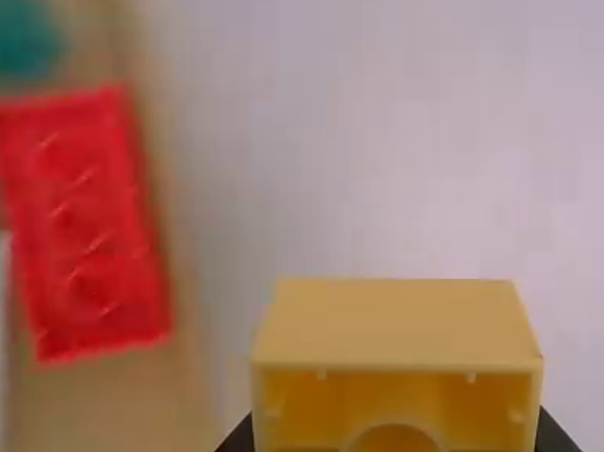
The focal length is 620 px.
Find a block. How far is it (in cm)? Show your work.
Position in the image: (396, 388)
Opposite edges: (254, 429), (533, 429)
Size in pixels = 533 - 254 = 279 px
Physical size ≈ 3.2 cm
Depth = focal length * physical size / size in pixels = 620 * 3.2 / 279 = 7.1 cm
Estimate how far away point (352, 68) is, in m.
0.168
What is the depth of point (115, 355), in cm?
16.3
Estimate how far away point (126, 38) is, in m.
0.157
